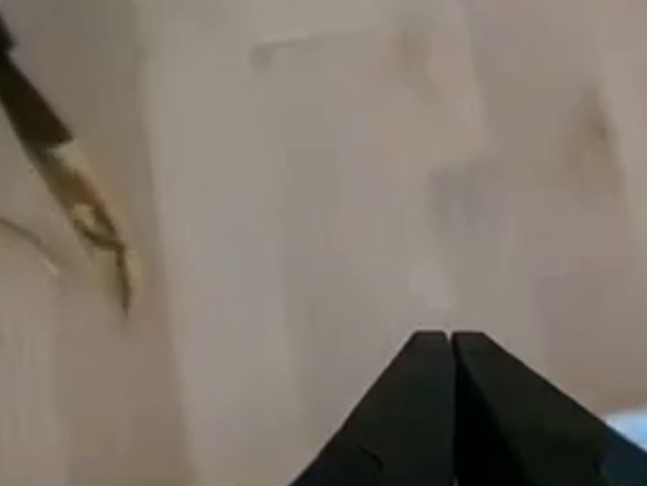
Tell me the distance from the viewpoint to the spot at 538,126.
(a) 162 millimetres
(b) 693 millimetres
(c) 1433 millimetres
(d) 336 millimetres
-> d
distance from the spot at 436,60 to the spot at 277,272?
(a) 161 millimetres
(b) 234 millimetres
(c) 76 millimetres
(d) 111 millimetres
-> d
Does the gap between the lens and the spot at 413,200 exceed 530 millimetres?
(a) Yes
(b) No
-> b
